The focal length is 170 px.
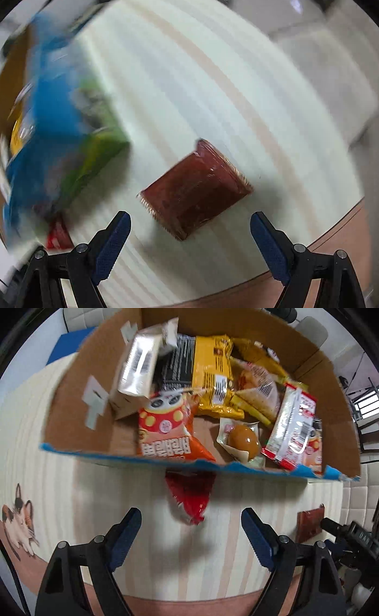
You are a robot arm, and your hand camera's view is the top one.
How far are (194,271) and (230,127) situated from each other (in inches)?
6.41

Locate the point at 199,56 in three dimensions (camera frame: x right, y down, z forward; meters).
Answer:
(0.010, -0.107, 0.162)

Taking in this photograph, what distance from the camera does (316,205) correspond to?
0.432ft

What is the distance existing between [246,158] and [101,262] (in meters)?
0.141

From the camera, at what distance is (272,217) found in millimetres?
143

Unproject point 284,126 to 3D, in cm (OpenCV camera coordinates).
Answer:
(9.1, -2.8, 14.2)

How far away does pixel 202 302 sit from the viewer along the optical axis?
15.6 centimetres

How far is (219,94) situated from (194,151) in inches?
2.45

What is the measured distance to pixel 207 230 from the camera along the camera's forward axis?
0.156 m

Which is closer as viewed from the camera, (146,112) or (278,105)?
(278,105)

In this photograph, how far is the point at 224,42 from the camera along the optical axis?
15.6cm

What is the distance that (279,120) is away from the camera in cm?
14.3

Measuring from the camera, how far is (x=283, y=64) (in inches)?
5.56

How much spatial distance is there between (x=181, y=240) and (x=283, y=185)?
0.389ft

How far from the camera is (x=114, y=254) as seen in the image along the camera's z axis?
76 mm

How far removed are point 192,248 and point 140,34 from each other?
0.914 feet

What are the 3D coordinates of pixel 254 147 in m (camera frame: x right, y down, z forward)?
(0.061, -0.007, 0.149)

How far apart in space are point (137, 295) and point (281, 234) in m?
0.240

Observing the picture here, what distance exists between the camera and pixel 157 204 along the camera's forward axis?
156mm

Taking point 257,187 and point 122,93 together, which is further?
point 122,93

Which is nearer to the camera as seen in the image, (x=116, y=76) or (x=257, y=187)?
(x=257, y=187)
